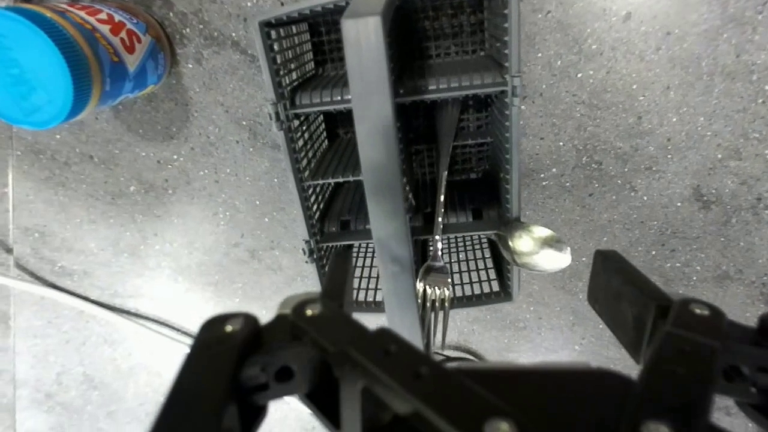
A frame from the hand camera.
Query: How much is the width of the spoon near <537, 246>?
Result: about 30 mm
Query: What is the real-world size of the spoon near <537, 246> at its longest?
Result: about 55 mm
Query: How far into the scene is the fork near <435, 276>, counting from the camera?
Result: about 293 mm
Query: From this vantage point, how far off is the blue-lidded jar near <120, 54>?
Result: about 317 mm
